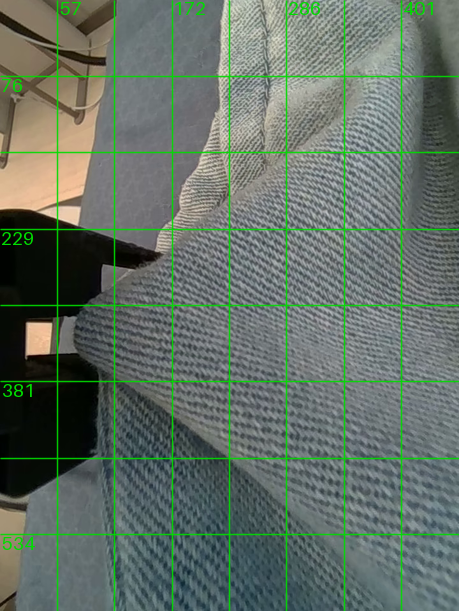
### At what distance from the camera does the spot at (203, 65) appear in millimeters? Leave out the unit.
156

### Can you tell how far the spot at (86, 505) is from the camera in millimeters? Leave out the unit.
143

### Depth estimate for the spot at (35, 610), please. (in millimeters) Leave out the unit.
145

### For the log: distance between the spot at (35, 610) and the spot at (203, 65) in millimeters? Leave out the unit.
208

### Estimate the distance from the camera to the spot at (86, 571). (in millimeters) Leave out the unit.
135

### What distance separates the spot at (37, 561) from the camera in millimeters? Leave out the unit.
150

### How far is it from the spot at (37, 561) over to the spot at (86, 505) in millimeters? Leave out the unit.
32

